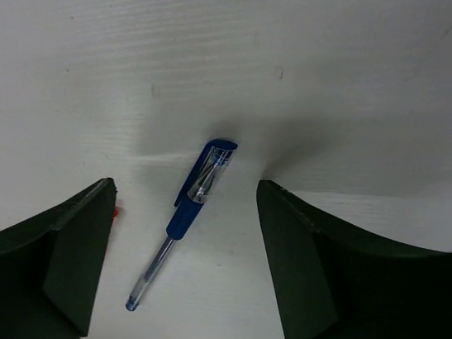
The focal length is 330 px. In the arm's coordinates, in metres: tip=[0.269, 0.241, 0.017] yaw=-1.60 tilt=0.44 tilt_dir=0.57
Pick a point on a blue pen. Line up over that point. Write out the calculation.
Blue pen: at (212, 162)
Going straight down, the gripper lands at: (188, 177)
Offset right in the picture ≈ 0.012 m
Offset up in the picture ≈ 0.011 m
Picture right, in the arm's axes = (cos(yaw), sin(yaw)) = (cos(-1.60), sin(-1.60)) = (-0.029, -1.000)
Picture up, in the arm's axes = (-sin(yaw), cos(yaw)) = (1.000, -0.029)
Move = offset right × picture right + offset up × picture up = 0.012 × (-0.029, -1.000) + 0.011 × (1.000, -0.029) = (0.011, -0.012) m
New position = tip + move = (0.269, 0.241) + (0.011, -0.012) = (0.280, 0.229) m
Distance to move = √(0.011² + (-0.012)²) = 0.016 m
Lined up to begin with (within 0.02 m)? 0.016 < 0.02, so yes
